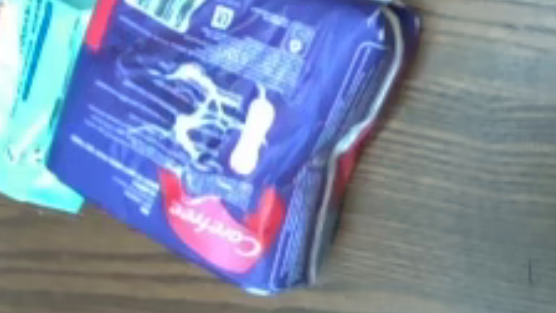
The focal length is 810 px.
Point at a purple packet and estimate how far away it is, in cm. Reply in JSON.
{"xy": [246, 55], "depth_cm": 31.9}
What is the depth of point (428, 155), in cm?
34.3
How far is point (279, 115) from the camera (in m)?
0.314
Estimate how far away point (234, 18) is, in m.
0.321
